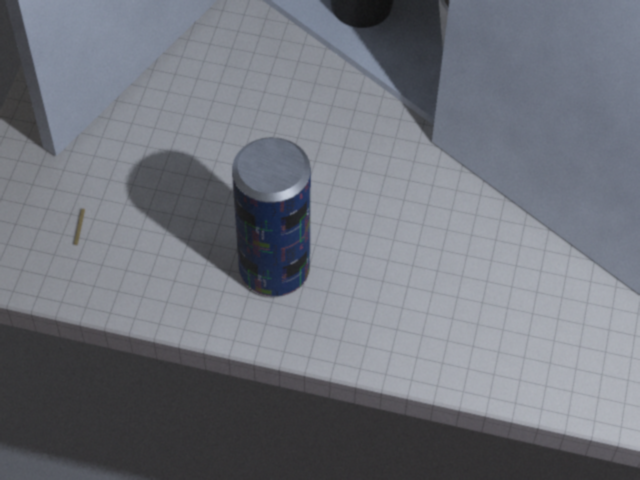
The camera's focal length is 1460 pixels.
Query: Where along the depth axis is the can at (272,215), counting from the camera?
Result: 0.979 metres
Query: How far is point (609,173) from the can at (272,215)?
Result: 0.235 metres
Query: What's the distance to point (152,30) from the camera position?
Result: 1.161 metres
Query: Quick one: point (428,8) nearer the lens than point (596,13)? True or false?
Result: False
